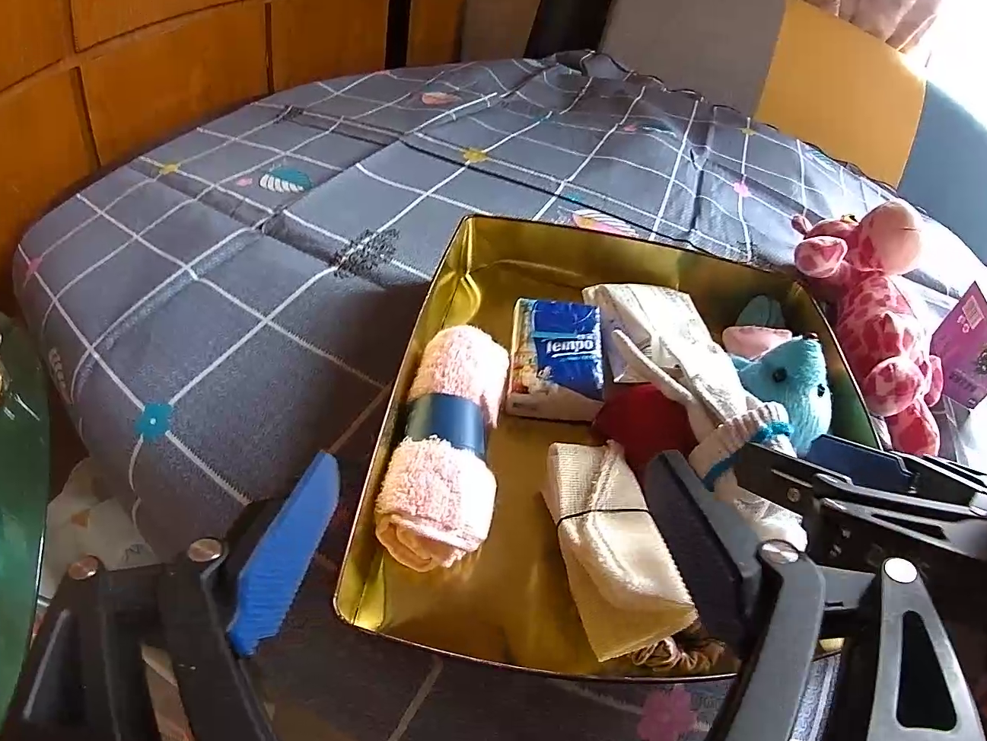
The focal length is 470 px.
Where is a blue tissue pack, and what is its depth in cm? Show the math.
Pixel: (555, 339)
Endpoints: (511, 356), (603, 363)
Size in pixels = sqrt((603 - 511)**2 + (363 - 356)**2) = 92 px
Physical size ~ 5.2 cm
Depth = focal length * physical size / size in pixels = 470 * 5.2 / 92 = 26.6 cm
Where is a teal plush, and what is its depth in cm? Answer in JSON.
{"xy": [791, 373], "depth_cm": 22.3}
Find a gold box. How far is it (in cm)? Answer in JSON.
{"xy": [500, 607], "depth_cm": 18.3}
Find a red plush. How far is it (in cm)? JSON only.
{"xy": [639, 418], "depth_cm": 23.6}
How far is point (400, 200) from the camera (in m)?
0.418
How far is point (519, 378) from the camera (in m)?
0.251
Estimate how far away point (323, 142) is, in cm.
50.5
